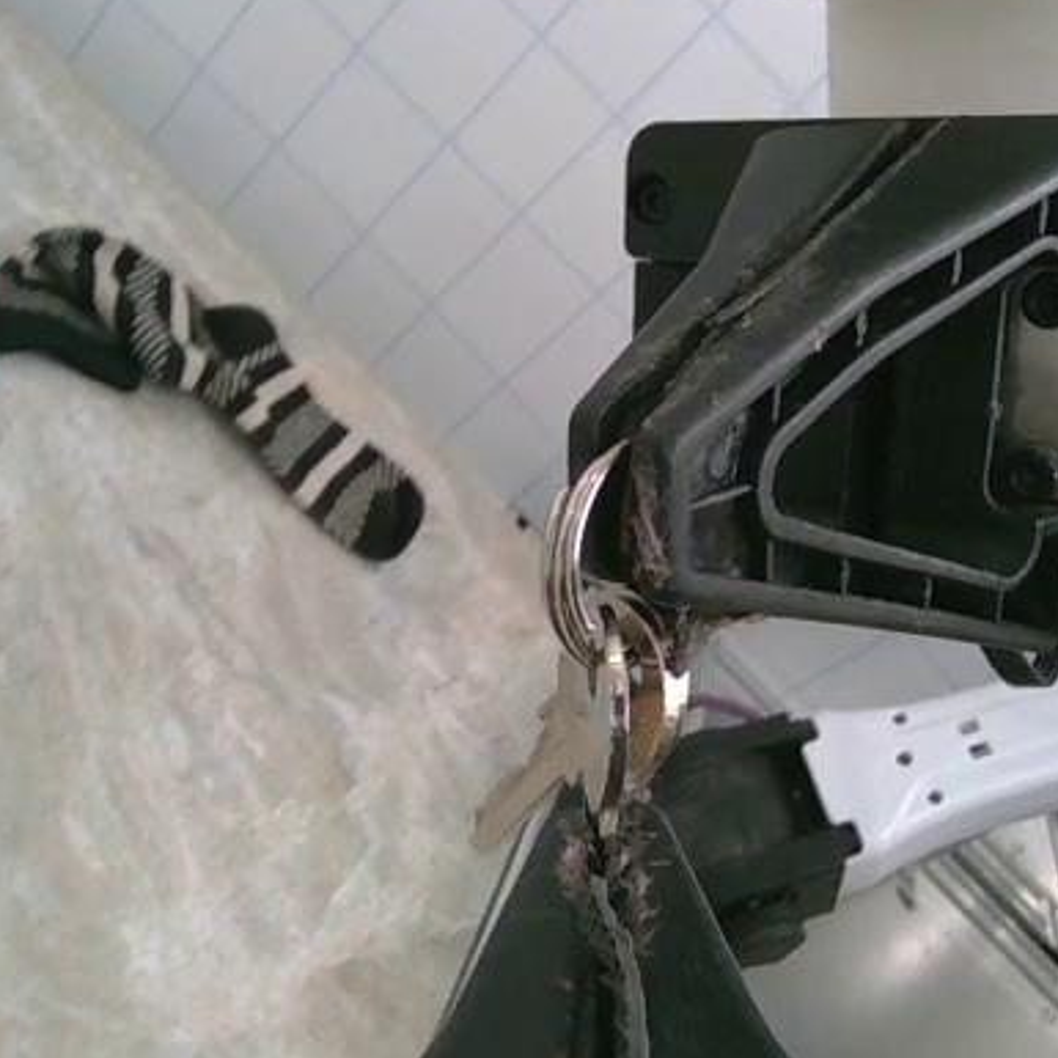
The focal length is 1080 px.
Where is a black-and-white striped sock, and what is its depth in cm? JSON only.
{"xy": [223, 355], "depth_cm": 55.6}
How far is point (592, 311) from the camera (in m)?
0.705
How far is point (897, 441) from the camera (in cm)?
13.3
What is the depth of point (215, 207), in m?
0.731
